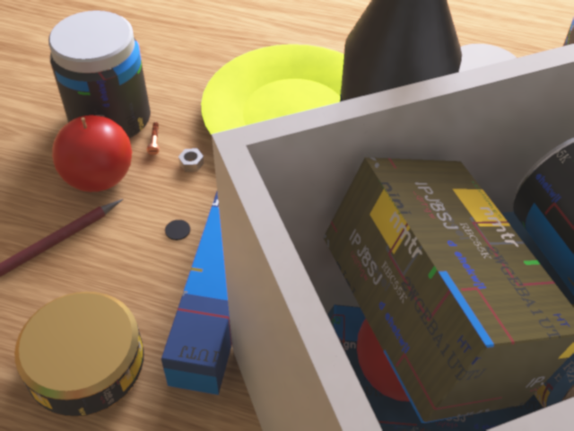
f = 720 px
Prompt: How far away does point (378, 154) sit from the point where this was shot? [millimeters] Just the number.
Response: 407

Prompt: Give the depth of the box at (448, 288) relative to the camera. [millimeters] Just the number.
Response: 329

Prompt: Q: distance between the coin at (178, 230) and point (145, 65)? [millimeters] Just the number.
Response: 227

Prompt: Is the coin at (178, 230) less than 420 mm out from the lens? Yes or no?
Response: no

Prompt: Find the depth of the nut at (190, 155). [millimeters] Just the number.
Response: 658

